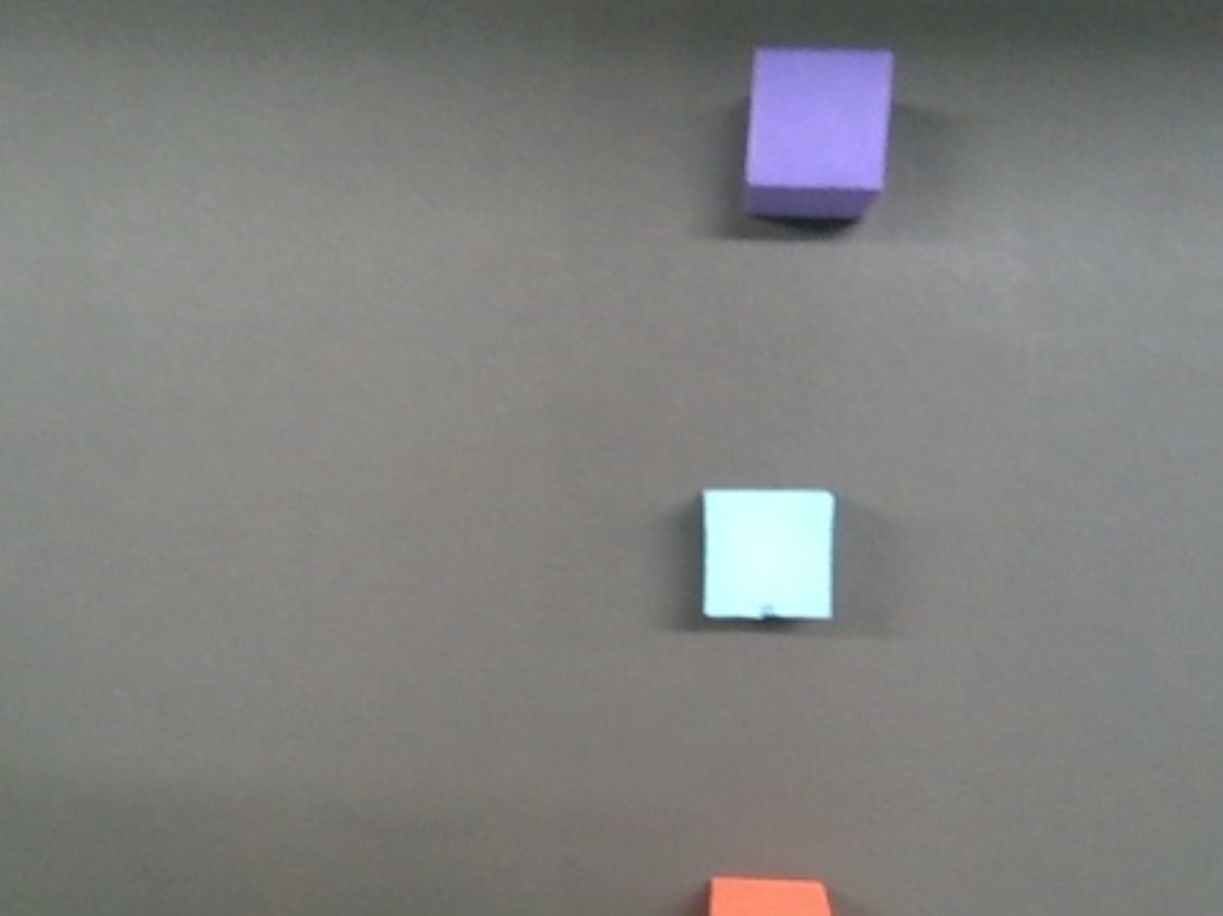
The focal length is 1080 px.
Is the width of the purple block above 2.4 cm?
yes
